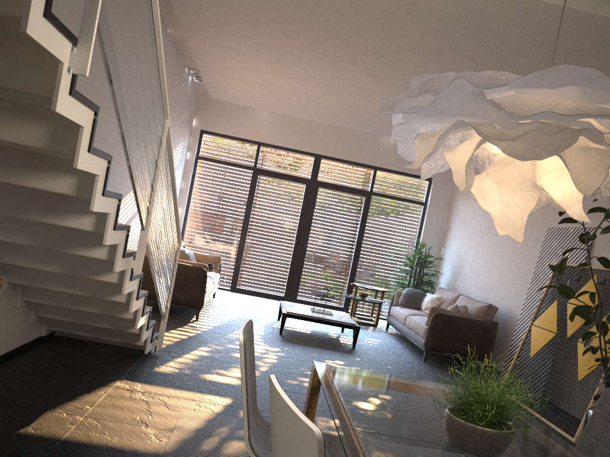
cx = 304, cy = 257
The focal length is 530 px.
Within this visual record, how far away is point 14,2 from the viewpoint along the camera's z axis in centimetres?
160

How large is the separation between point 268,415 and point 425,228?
7137 millimetres

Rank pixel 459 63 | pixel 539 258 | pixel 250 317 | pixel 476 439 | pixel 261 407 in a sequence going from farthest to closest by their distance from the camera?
pixel 250 317 > pixel 539 258 > pixel 459 63 > pixel 261 407 > pixel 476 439

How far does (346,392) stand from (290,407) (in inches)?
38.8

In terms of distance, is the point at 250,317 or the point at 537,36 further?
the point at 250,317

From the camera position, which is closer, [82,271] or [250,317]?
[82,271]

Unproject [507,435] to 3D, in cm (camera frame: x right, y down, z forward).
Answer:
(64, 56, 166)

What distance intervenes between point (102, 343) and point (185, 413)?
1.69 metres

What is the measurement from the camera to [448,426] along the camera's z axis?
182 cm

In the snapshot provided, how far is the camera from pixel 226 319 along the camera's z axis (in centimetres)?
722

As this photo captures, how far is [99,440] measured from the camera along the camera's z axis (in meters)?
2.91

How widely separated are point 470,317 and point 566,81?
6084 millimetres

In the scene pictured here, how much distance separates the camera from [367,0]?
14.9 ft

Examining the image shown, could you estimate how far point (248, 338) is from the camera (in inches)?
87.4

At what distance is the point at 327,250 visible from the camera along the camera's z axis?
10302mm

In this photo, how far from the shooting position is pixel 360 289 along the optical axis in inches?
409

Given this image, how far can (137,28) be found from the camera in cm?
241

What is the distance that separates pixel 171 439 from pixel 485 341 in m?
4.99

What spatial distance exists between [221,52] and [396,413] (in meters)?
5.84

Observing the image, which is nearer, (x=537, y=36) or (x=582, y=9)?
(x=582, y=9)

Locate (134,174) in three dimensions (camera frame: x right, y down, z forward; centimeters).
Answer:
(-92, -45, 284)

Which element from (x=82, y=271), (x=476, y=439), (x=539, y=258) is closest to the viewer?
(x=476, y=439)

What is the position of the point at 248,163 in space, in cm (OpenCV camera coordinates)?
(-109, -179, 1010)
